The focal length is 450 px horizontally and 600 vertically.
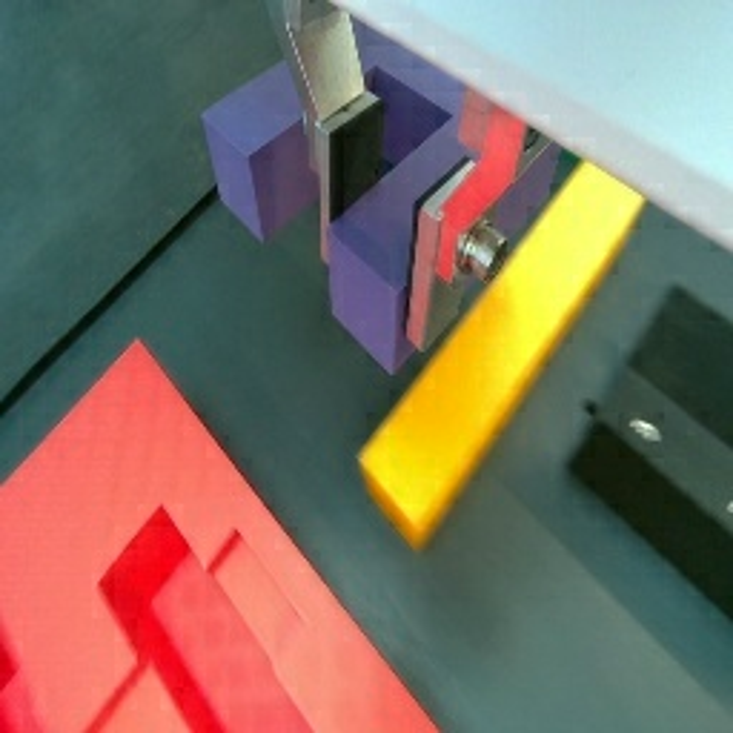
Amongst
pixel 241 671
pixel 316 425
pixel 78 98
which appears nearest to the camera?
pixel 241 671

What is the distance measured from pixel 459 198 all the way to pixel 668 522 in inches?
6.54

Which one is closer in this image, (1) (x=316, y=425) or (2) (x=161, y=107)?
(1) (x=316, y=425)

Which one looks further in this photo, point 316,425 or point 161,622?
point 316,425

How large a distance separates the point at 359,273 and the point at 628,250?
0.740 ft

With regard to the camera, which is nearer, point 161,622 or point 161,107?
point 161,622

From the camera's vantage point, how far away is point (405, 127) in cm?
20.0

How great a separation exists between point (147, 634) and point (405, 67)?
0.219 metres

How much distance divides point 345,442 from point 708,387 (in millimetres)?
192

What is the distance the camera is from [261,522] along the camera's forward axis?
18.7 cm

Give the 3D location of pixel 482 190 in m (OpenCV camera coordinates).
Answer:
(0.032, -0.034, 0.114)

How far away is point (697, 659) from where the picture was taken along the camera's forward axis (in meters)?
0.202

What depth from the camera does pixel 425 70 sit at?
0.194 metres

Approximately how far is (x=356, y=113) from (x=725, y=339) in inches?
8.17

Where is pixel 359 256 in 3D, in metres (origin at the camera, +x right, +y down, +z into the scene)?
(0.000, -0.027, 0.144)

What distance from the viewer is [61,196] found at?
0.924 feet

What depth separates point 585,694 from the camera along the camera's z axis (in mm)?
201

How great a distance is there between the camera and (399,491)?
0.669 ft

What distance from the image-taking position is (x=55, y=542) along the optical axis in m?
0.191

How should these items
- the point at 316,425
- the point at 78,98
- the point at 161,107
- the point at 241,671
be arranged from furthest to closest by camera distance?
the point at 161,107 > the point at 78,98 > the point at 316,425 > the point at 241,671

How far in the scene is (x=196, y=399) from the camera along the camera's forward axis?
27.3cm

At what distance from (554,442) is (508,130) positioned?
0.176 m

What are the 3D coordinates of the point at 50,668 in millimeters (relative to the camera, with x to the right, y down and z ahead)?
(-120, 87, 173)
